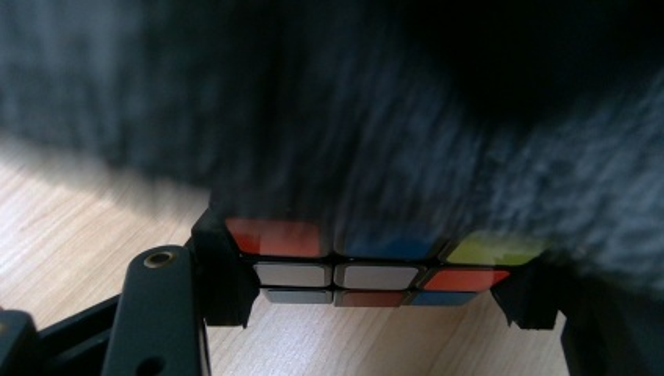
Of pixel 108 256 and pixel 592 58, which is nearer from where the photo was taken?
pixel 592 58

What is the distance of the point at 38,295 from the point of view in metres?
0.18

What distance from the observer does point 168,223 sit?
0.604 feet

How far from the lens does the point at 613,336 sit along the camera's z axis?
0.05 meters

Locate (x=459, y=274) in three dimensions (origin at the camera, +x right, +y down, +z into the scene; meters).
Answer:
(0.027, 0.019, 0.072)

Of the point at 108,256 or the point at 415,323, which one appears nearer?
the point at 415,323

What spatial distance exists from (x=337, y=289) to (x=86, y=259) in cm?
17.0

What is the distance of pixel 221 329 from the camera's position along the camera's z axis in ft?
0.48

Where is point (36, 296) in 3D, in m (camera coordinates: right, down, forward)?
(-0.158, 0.058, 0.181)

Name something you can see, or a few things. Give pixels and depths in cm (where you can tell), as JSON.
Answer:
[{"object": "colour-sticker puzzle cube", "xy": [368, 276], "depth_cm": 7.4}, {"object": "grey fuzzy cloth", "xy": [407, 133]}]

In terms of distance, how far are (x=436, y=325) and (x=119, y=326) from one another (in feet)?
0.36

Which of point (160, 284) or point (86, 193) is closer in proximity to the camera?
point (160, 284)

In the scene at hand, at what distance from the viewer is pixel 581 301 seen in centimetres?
6.3

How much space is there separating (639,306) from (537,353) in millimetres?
79

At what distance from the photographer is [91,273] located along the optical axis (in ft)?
0.59

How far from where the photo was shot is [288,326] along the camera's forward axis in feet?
0.46

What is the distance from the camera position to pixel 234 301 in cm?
7.6
